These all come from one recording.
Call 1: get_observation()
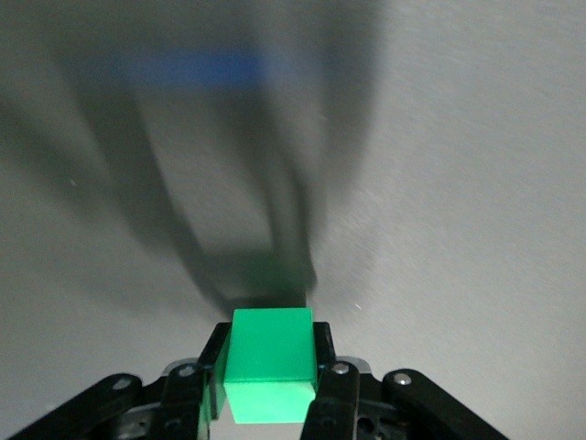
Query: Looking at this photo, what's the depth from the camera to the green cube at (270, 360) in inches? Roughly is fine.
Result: Approx. 5 inches
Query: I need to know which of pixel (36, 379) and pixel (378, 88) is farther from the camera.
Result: Pixel (36, 379)
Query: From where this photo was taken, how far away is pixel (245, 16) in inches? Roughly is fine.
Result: Approx. 4 inches
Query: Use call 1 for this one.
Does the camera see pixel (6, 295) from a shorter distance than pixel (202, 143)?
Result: No
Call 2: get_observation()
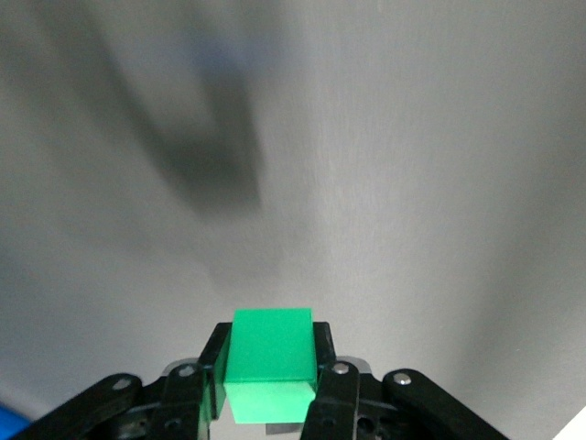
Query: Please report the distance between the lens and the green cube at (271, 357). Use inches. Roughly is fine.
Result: Approx. 5 inches
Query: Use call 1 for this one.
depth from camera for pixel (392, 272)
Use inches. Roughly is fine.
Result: Approx. 6 inches
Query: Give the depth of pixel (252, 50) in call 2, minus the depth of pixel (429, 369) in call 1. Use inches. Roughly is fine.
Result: -2 inches
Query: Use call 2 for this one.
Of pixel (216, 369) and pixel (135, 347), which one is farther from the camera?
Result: Pixel (135, 347)
